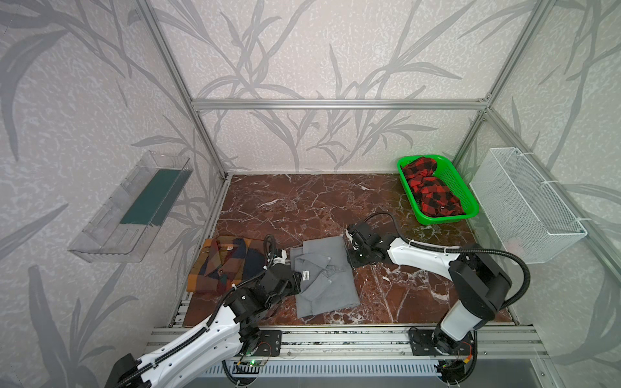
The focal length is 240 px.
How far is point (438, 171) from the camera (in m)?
1.213
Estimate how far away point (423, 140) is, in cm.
115.3
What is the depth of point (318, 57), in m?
0.858
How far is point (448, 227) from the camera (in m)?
1.045
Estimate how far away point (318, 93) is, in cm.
96.1
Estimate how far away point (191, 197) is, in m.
1.020
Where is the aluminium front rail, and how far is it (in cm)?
(297, 343), 76.7 cm
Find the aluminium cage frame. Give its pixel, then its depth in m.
(198, 105), 0.962 m
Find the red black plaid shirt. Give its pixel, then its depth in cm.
(434, 198), 106.2 cm
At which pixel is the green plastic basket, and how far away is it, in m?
(445, 171), 1.182 m
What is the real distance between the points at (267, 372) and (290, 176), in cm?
82.5
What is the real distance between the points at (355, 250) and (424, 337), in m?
0.345
